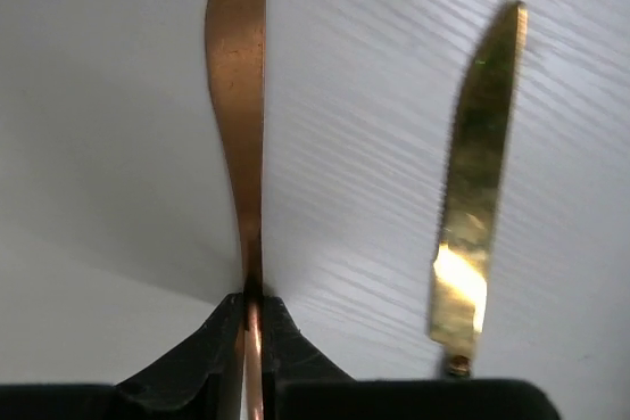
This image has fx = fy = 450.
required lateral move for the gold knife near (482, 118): Right.
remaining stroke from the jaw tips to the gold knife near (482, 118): 0.9 in.
